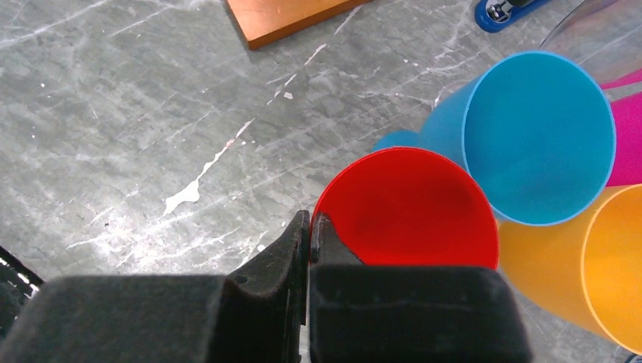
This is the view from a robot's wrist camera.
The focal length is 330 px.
Question: What's the depth to the blue stapler seen at (491,18)? (in meters)
Answer: Roughly 0.329 metres

Question: How far is the blue stapler seen at (491,18) laterally from where the fingertips are? (in meters)
Answer: Right: 0.172 metres

